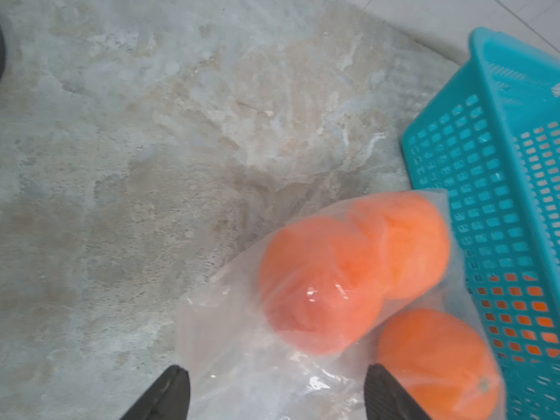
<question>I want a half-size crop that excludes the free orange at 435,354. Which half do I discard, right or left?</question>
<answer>right</answer>
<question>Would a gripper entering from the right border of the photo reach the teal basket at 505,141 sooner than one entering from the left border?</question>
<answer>yes</answer>
